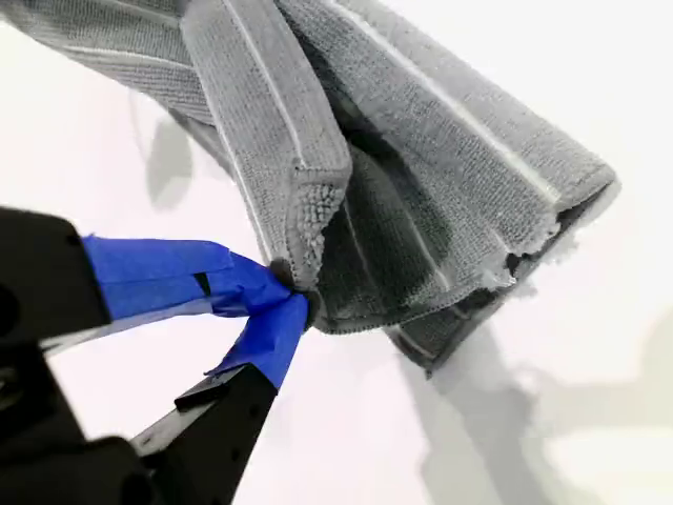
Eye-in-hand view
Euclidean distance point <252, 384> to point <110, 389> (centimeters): 37.7
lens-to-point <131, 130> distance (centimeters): 32.6
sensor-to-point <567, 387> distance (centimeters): 17.9
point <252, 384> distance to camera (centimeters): 10.2
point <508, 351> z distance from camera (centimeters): 19.0
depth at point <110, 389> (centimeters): 41.8
